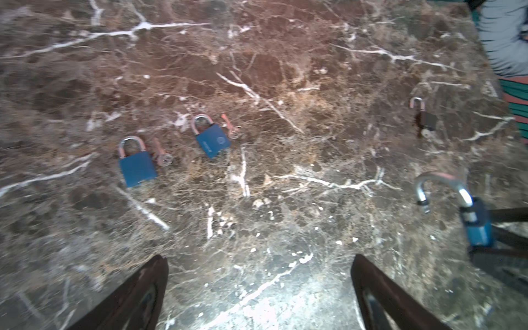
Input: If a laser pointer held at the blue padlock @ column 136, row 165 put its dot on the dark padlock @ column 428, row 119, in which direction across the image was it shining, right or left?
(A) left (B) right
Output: B
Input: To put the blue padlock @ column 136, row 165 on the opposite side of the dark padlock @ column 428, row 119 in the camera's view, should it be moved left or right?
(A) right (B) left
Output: A
